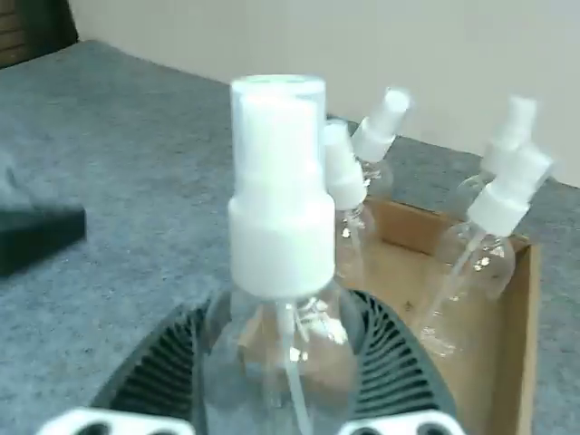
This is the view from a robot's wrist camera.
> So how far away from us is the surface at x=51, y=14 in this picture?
Approximately 61.7 centimetres
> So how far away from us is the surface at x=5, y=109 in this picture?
Approximately 48.5 centimetres
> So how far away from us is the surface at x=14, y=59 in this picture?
Approximately 64.0 centimetres
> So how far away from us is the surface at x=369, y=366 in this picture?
Approximately 9.3 centimetres
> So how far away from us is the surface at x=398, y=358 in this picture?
Approximately 9.3 centimetres
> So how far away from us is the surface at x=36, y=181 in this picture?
Approximately 38.7 centimetres
